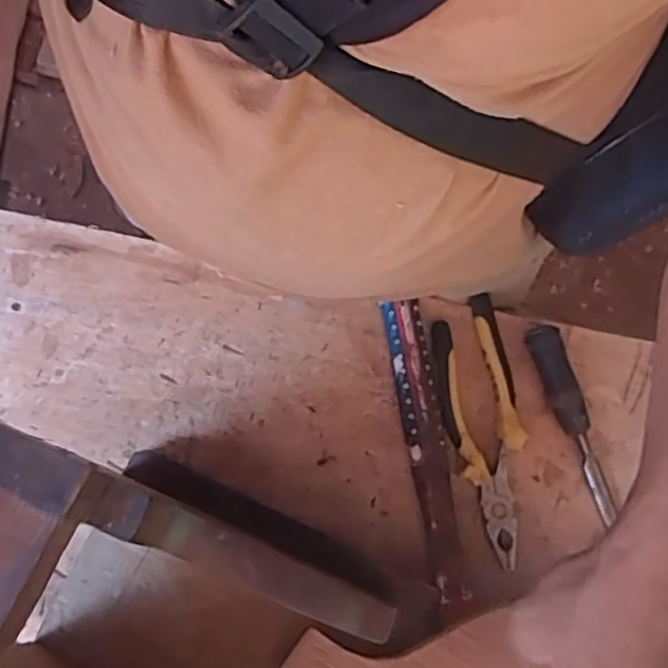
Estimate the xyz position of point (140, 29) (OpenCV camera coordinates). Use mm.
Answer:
(-74, -115, 252)

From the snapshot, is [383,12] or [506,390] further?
[506,390]

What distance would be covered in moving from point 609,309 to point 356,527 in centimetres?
94.3

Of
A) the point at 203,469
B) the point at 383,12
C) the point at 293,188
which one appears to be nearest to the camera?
the point at 383,12

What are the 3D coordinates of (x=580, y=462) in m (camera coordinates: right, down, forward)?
(0.199, 0.105, 0.580)

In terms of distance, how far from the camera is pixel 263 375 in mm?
576

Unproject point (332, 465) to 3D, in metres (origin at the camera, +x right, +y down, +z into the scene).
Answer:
(-0.003, 0.109, 0.567)

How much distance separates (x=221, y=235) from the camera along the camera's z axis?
0.315m

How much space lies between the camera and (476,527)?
0.572 m

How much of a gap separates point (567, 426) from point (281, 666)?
0.291m

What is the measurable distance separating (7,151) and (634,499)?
1313 millimetres

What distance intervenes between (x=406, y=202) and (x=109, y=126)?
13.8 cm

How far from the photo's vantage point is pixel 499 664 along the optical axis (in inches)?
18.79

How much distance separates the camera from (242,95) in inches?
9.89

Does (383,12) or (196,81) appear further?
(196,81)

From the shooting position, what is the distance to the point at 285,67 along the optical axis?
0.779ft

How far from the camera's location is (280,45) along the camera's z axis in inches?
8.98

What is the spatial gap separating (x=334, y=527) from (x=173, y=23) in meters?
0.417

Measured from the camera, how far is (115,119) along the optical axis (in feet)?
0.957

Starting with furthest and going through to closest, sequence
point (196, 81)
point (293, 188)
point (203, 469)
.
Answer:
point (203, 469), point (293, 188), point (196, 81)

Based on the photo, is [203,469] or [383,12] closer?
[383,12]

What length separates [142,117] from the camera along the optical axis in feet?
0.894

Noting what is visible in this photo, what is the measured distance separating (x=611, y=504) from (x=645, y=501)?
0.811ft
